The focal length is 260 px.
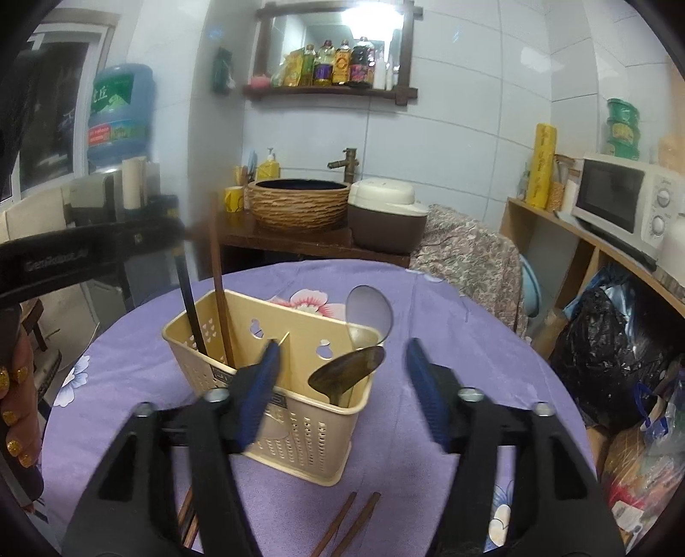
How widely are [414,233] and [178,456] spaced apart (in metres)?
0.714

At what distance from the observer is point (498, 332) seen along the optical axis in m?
0.416

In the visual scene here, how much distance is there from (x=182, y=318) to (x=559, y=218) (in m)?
0.998

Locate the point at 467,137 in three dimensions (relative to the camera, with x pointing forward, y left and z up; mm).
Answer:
(950, -547, 611)

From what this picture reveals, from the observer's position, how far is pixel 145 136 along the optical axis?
2.261 feet

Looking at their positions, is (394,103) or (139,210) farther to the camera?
(394,103)

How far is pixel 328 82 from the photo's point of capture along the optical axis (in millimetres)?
865

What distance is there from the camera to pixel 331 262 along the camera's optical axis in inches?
22.01

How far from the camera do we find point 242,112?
1006 mm

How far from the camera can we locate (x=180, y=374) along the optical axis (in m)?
0.284

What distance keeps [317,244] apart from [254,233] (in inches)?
8.74

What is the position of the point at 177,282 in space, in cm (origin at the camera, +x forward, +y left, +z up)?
(100.0, 73.7, -2.8)

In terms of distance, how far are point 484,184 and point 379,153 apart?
501 millimetres

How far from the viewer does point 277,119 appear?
1030mm

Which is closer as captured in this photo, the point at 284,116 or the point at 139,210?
the point at 139,210

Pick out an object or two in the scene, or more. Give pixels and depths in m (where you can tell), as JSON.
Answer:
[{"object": "dark metal spoon", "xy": [347, 373]}, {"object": "round bench", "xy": [450, 309], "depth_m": 0.469}]

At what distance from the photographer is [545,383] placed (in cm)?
29.8
